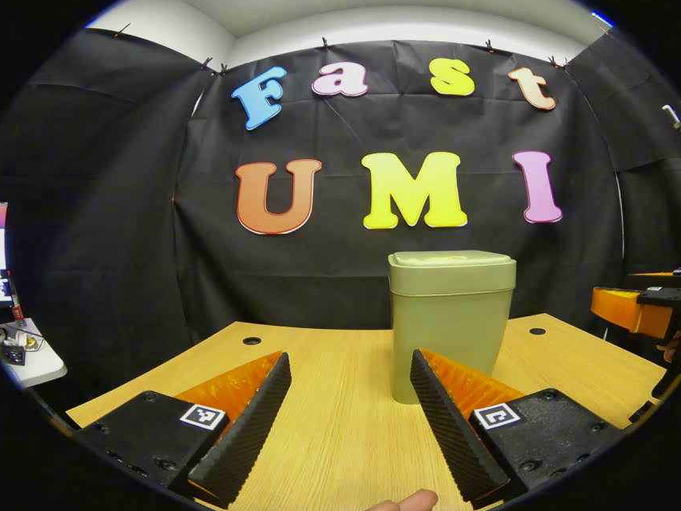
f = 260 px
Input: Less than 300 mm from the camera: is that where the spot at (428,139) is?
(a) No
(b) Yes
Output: (a) No
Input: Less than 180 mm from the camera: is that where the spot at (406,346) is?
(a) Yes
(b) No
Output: (b) No
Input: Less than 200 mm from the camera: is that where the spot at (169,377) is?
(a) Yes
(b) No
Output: (b) No
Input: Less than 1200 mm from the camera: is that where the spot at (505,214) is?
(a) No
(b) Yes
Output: (b) Yes
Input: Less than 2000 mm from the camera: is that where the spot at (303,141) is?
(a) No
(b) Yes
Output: (b) Yes
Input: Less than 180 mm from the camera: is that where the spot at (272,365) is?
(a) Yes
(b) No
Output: (a) Yes
